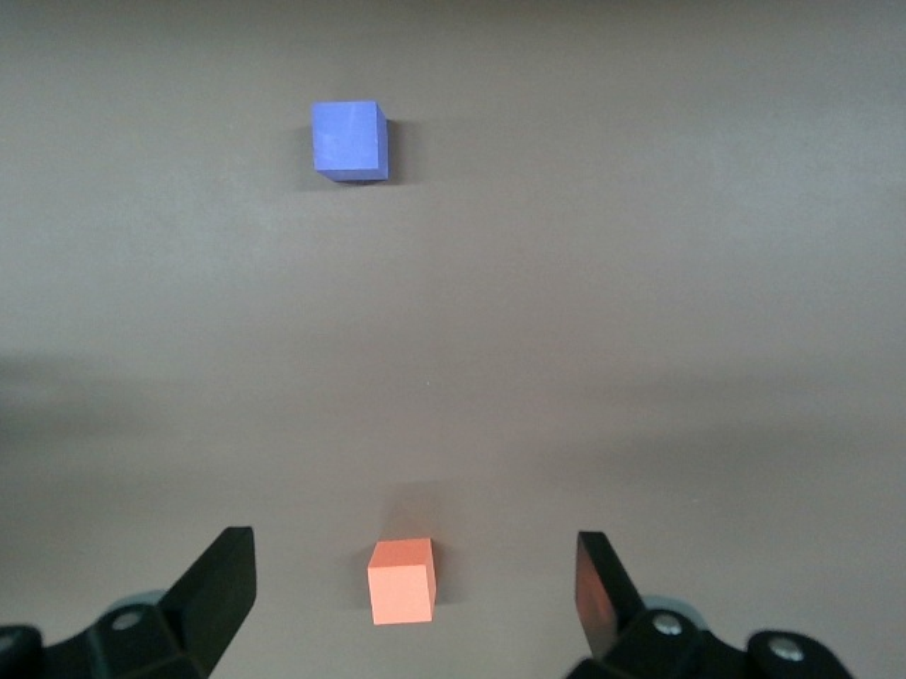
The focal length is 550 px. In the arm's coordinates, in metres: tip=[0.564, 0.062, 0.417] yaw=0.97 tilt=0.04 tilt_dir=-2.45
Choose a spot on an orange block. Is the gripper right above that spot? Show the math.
Orange block: pixel (401, 580)
Spot straight below the gripper: (458, 356)
Offset right in the image ≈ -0.059 m
Offset up in the image ≈ -0.220 m
Image right, in the arm's axes = (cos(yaw), sin(yaw)) = (cos(0.97), sin(0.97)) = (0.565, 0.825)
Image up, in the arm's axes = (-sin(yaw), cos(yaw)) = (-0.825, 0.565)
Move = offset right × image right + offset up × image up = -0.059 × (0.565, 0.825) + (-0.220) × (-0.825, 0.565) = (0.148, -0.173) m
Target = tip + move = (0.564, 0.062) + (0.148, -0.173) = (0.712, -0.111) m
Length of the move = √(0.148² + (-0.173)²) = 0.228 m
Lined up (within 0.02 m)? 0.228 ≥ 0.02, so no
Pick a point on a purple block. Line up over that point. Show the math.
Purple block: pixel (350, 137)
Spot straight below the gripper: (458, 356)
Offset right in the image ≈ -0.092 m
Offset up in the image ≈ 0.210 m
Image right, in the arm's axes = (cos(yaw), sin(yaw)) = (cos(0.97), sin(0.97)) = (0.565, 0.825)
Image up, in the arm's axes = (-sin(yaw), cos(yaw)) = (-0.825, 0.565)
Move = offset right × image right + offset up × image up = -0.092 × (0.565, 0.825) + 0.210 × (-0.825, 0.565) = (-0.225, 0.043) m
Target = tip + move = (0.564, 0.062) + (-0.225, 0.043) = (0.339, 0.105) m
Length of the move = √((-0.225)² + 0.043²) = 0.229 m
Lined up before the move (within 0.02 m)? 0.229 ≥ 0.02, so no
